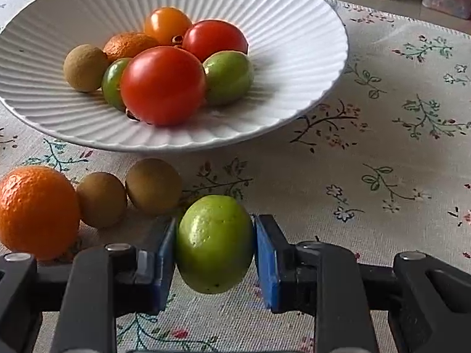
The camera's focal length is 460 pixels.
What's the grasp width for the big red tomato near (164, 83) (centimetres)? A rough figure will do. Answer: about 4 cm
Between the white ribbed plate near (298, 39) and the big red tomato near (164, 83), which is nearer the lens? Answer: the big red tomato
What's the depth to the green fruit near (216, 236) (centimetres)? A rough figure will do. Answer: about 12 cm
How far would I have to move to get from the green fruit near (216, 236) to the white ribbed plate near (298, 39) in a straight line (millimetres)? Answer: about 179 mm
